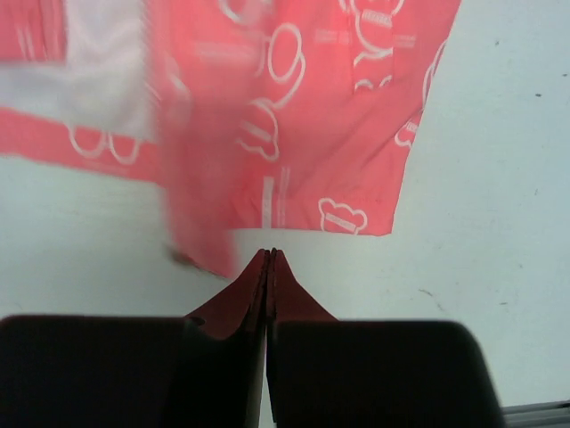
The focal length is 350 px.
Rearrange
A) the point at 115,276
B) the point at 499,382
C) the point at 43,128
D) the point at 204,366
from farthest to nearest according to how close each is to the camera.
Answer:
the point at 499,382, the point at 115,276, the point at 43,128, the point at 204,366

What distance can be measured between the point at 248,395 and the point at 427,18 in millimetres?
219

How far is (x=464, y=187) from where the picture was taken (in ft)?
0.82

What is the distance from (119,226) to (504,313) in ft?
1.06

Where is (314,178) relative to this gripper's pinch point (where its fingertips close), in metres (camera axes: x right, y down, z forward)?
(0.025, -0.042, 0.069)

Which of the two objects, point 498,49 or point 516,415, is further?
point 516,415

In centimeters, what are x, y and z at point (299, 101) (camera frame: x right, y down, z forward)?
(0.8, -6.7, 19.8)

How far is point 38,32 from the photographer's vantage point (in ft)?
0.53

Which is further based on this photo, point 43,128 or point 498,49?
point 498,49

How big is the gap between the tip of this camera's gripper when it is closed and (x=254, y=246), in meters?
0.08

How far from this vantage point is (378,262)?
257 mm

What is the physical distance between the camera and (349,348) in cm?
3.2

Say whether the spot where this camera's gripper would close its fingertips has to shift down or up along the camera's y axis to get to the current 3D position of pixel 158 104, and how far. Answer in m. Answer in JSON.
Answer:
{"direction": "up", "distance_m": 0.078}

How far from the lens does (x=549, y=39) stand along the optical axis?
221 mm

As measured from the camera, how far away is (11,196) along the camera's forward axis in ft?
0.61

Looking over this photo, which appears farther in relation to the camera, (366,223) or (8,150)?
(366,223)

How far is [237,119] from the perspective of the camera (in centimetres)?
19.6

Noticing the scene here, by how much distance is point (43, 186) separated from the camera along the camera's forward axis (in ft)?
0.61

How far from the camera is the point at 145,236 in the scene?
0.691 feet

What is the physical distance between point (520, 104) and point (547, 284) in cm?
17.3

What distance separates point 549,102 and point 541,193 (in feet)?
0.23

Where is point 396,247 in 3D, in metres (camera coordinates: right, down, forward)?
(0.082, 0.021, 0.256)

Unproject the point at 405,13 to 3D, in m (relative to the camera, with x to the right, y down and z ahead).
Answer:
(0.068, -0.116, 0.195)

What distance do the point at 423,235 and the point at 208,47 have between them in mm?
191

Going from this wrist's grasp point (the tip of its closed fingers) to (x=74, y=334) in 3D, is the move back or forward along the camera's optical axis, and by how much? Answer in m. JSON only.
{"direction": "back", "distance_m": 0.117}

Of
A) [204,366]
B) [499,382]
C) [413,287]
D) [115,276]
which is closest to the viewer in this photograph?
[204,366]

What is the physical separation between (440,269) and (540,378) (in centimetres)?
21.0
